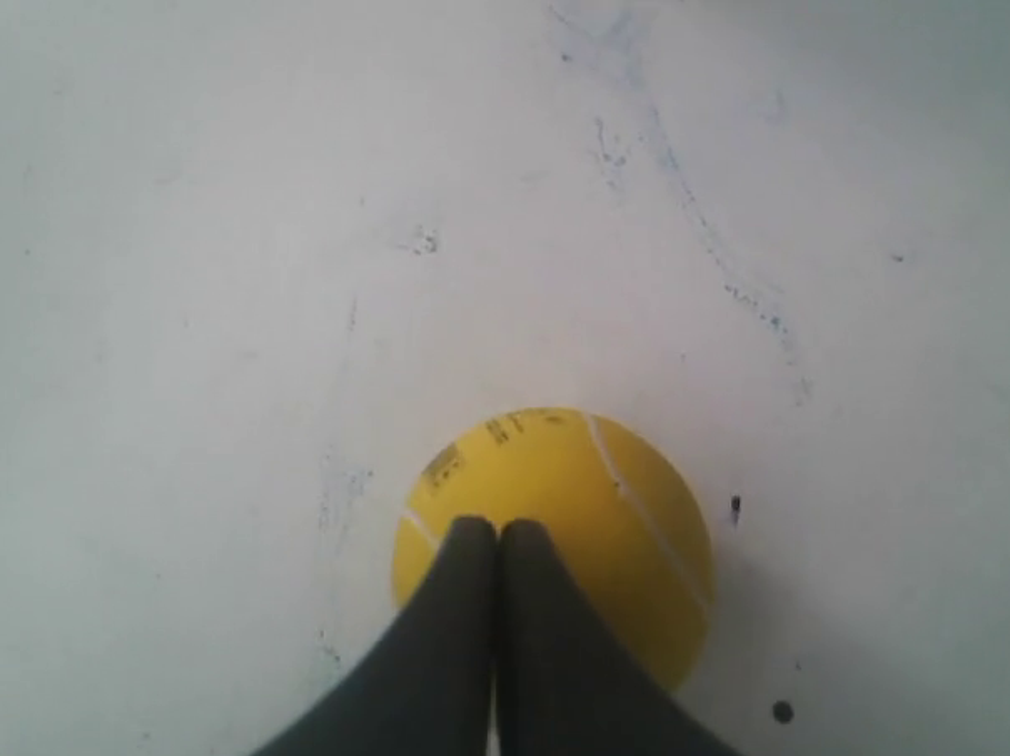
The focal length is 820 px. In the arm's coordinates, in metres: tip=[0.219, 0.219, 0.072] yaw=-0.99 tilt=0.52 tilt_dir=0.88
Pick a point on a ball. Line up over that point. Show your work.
Ball: at (558, 458)
Where the gripper would land: (538, 549)
Offset right in the image ≈ 0.008 m
Offset up in the image ≈ 0.019 m
Image right, in the arm's axes = (cos(yaw), sin(yaw)) = (cos(-0.99), sin(-0.99)) = (0.549, -0.836)
Image up, in the arm's axes = (-sin(yaw), cos(yaw)) = (0.836, 0.549)
Move = offset right × image right + offset up × image up = 0.008 × (0.549, -0.836) + 0.019 × (0.836, 0.549) = (0.020, 0.004) m
Goal = tip + move = (0.219, 0.219) + (0.020, 0.004) = (0.239, 0.223) m
Length of the move = √(0.020² + 0.004²) = 0.02040 m
Lined up to begin with (within 0.02 m)? 0.02040 ≥ 0.02, so no
